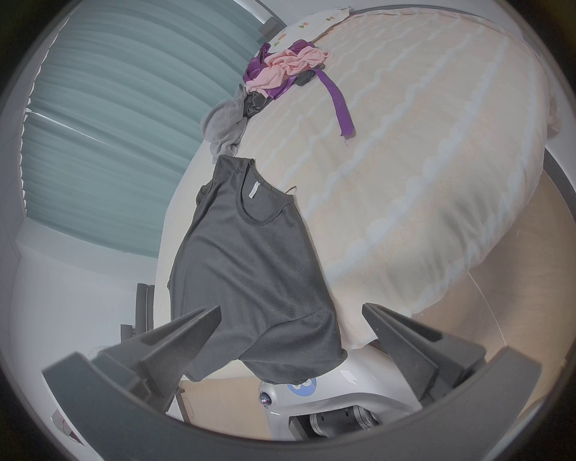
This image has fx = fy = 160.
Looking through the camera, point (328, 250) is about 155 millimeters away.
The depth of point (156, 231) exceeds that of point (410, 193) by 1676 millimeters.
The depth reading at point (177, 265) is 492 millimeters.
